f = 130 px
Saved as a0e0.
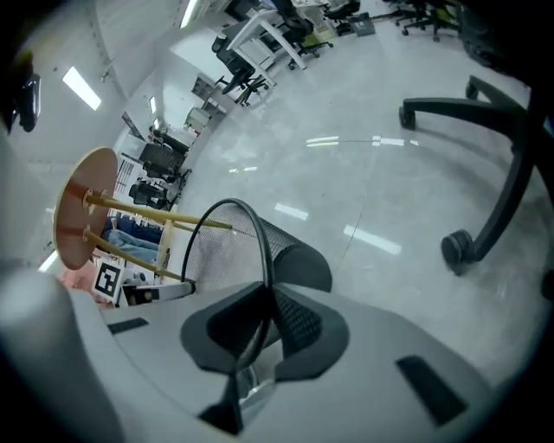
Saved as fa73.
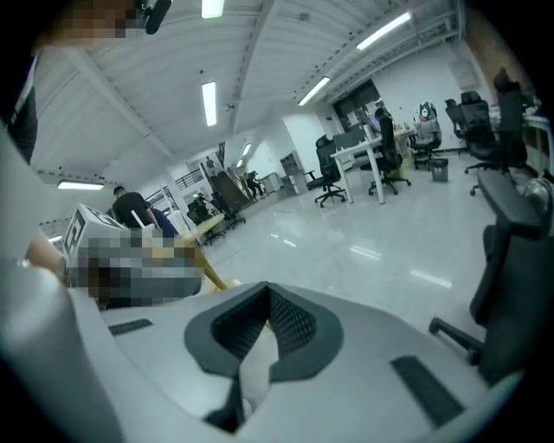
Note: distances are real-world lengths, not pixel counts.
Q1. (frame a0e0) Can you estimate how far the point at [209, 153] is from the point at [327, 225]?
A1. 240.5 centimeters

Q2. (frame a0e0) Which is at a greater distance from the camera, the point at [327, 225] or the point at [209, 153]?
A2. My answer is the point at [209, 153].

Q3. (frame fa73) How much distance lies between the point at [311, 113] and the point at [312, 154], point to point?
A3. It comes to 141.4 centimeters.

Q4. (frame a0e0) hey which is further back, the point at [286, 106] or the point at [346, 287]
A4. The point at [286, 106], by depth.

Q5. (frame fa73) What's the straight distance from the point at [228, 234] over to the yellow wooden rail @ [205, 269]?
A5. Roughly 278.6 centimeters in a straight line.

